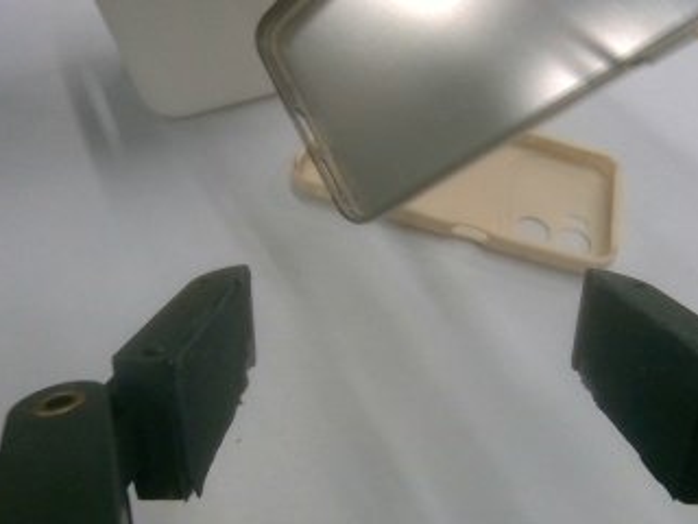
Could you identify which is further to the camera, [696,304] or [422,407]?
[696,304]

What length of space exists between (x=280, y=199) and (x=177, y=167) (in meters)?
0.059

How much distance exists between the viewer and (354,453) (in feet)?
0.581

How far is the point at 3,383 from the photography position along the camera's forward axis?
0.628ft

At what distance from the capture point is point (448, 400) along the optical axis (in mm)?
188

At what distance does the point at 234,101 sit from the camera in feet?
0.908

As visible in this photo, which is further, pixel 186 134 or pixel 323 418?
pixel 186 134

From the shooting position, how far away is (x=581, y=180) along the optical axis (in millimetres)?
253

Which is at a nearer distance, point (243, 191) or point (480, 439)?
point (480, 439)

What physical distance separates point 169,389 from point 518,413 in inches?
6.11

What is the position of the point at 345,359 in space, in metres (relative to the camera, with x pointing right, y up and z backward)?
(-0.001, -0.040, -0.197)

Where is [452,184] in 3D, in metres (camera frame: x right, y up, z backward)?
(0.055, 0.041, -0.247)

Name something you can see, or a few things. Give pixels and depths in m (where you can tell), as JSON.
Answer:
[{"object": "white wall", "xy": [184, 55], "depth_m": 0.245}, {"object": "grey case", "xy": [476, 88]}]

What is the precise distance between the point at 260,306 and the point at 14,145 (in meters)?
0.171

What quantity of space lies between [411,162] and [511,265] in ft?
0.345

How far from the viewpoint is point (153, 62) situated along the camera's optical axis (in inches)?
9.60

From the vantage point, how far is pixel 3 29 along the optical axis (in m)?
0.319

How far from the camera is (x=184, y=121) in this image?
274 mm
